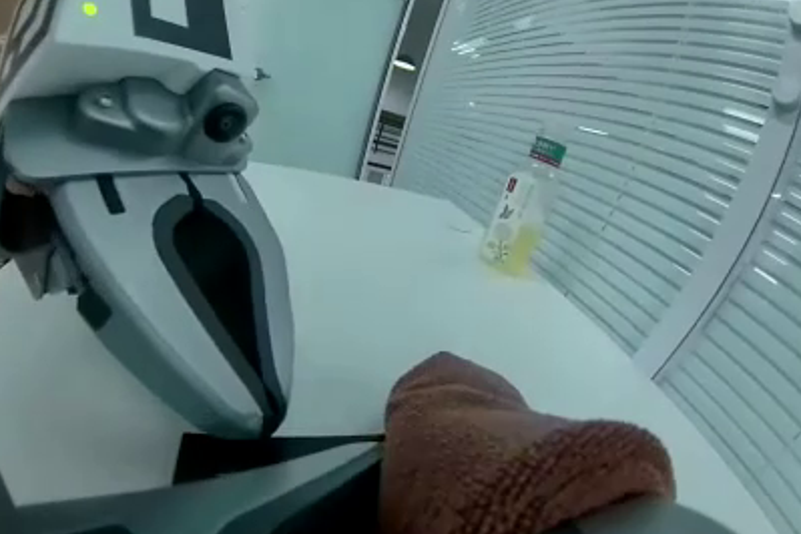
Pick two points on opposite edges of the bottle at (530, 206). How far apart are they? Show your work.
Physical span: about 6.4 cm
Edge pixels: (502, 195), (547, 213)
Span in pixels = sqrt((547 - 502)^2 + (213 - 195)^2) = 48 px
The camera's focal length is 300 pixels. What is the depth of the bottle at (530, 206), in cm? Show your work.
Distance = focal length * physical span / span in pixels = 300 * 6.4 / 48 = 40.0 cm
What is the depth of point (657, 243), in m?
0.313
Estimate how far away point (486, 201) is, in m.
0.633
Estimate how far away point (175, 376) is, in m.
0.087
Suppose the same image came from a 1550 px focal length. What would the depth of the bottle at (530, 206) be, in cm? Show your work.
Distance = focal length * physical span / span in pixels = 1550 * 6.4 / 48 = 206.7 cm
